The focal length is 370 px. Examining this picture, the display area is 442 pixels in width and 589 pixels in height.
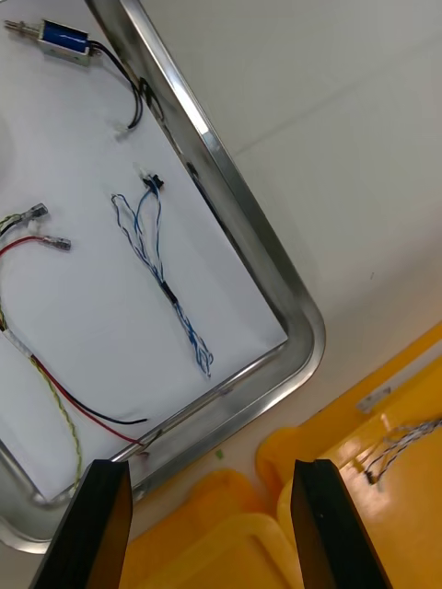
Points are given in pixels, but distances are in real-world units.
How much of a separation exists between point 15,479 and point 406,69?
432 mm

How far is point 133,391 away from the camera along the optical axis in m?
0.265

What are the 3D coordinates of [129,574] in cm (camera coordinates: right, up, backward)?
(-5.6, -18.7, -23.9)

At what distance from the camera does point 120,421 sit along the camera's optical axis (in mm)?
263

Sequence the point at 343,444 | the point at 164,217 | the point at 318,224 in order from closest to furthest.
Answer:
the point at 343,444, the point at 164,217, the point at 318,224

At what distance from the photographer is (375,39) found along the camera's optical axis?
287mm

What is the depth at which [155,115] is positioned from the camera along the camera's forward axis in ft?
0.839

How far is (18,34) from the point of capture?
0.233 m

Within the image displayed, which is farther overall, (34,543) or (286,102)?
(286,102)

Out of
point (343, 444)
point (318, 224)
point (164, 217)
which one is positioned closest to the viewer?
point (343, 444)

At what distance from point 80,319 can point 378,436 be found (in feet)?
0.706

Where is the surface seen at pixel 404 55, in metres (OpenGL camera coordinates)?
(0.156, 0.195, -0.293)

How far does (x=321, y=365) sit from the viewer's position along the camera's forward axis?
0.297m

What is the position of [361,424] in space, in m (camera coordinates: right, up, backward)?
(0.096, -0.085, -0.234)

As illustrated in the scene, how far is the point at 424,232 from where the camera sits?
30.9 cm

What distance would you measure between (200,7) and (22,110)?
146mm

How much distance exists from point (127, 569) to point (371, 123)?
0.380 meters

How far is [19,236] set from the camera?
0.798 feet

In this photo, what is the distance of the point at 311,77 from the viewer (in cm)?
27.9

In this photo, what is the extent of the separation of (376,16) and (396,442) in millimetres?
350

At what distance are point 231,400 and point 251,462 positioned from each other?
0.065m

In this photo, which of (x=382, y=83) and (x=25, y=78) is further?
(x=382, y=83)

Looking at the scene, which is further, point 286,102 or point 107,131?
point 286,102
